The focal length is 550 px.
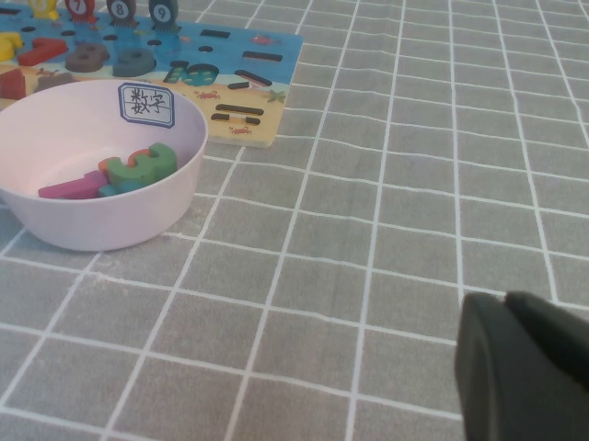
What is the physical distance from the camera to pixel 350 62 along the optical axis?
50.6 cm

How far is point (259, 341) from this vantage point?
270 millimetres

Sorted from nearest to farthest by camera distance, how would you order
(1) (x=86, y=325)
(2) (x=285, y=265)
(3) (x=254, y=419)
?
(3) (x=254, y=419), (1) (x=86, y=325), (2) (x=285, y=265)

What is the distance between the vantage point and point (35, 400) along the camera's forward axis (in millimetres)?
245

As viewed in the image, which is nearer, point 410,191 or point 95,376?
point 95,376

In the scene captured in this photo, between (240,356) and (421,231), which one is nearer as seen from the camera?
(240,356)

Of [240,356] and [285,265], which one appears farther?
[285,265]

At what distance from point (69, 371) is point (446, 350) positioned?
0.582ft

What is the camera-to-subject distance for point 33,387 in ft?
0.817

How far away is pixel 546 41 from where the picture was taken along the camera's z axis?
55.1 cm

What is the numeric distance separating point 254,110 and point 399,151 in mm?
116

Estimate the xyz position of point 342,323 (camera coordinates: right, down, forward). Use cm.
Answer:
(2.8, 4.9, 28.0)

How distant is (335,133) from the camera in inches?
16.48

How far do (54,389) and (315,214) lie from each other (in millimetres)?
175

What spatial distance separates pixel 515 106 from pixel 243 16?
0.282 meters

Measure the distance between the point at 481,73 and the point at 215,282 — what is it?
1.103 feet

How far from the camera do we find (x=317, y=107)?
0.446 m

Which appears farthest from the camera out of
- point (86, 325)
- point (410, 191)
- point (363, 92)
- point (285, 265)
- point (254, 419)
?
point (363, 92)

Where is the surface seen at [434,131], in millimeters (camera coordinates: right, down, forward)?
(112, -73, 425)

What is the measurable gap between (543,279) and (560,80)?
0.261m

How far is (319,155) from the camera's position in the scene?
39.6 cm

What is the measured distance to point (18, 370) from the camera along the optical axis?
0.256 meters

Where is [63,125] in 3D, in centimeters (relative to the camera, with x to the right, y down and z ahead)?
(-14.5, -6.6, 36.3)
